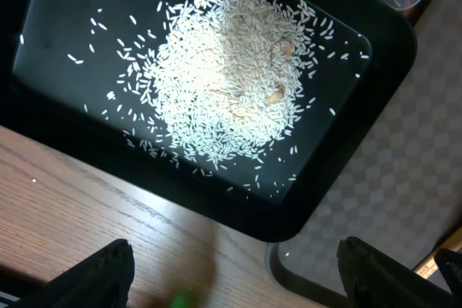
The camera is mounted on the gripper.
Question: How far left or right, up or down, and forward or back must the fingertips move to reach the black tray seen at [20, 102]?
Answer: left by 171 millimetres / up by 13 millimetres / forward by 145 millimetres

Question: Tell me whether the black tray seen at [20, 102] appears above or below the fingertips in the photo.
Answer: above

